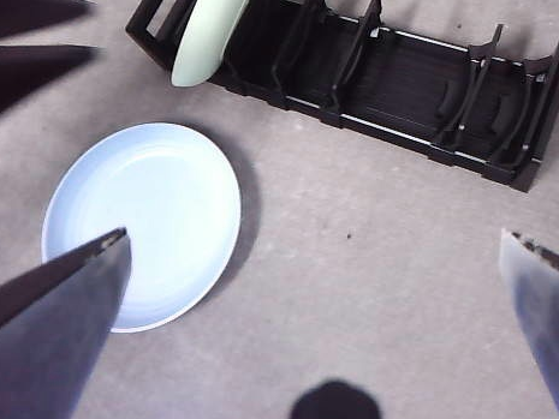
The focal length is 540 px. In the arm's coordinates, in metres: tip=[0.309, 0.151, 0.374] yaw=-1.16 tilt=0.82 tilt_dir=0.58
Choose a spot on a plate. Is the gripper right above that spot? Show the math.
Plate: pixel (156, 180)
Spot straight below the gripper: (400, 348)
Gap right in the image ≈ -0.235 m
Gap up in the image ≈ 0.159 m
Image right, in the arm's axes = (cos(yaw), sin(yaw)) = (cos(-1.16), sin(-1.16)) = (0.399, -0.917)
Image up, in the arm's axes = (-sin(yaw), cos(yaw)) = (0.917, 0.399)
Move = gap right × image right + gap up × image up = -0.235 × (0.399, -0.917) + 0.159 × (0.917, 0.399) = (0.052, 0.279) m
Target = tip + move = (0.309, 0.151) + (0.052, 0.279) = (0.361, 0.430) m
Length of the move = √(0.052² + 0.279²) = 0.284 m
Lined up (within 0.02 m)? 0.284 ≥ 0.02, so no
